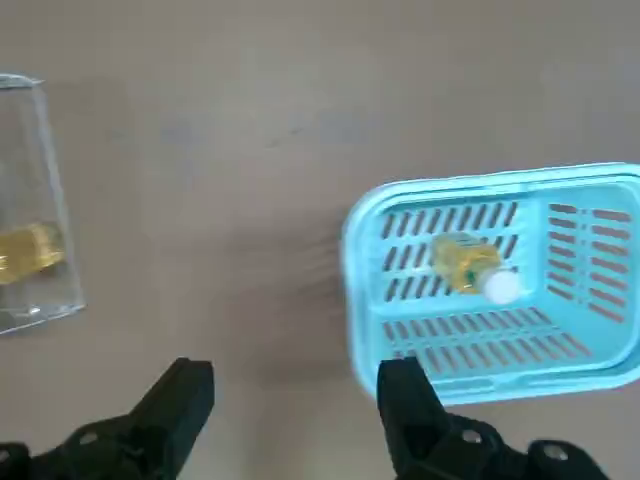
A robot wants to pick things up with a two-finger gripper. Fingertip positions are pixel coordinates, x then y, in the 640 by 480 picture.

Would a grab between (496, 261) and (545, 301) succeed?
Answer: No

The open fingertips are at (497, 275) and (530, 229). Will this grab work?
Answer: No

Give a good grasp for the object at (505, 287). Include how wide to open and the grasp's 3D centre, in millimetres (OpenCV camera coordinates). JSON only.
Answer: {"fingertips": [[474, 301], [506, 256]], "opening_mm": 61, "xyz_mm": [184, 39, 426]}

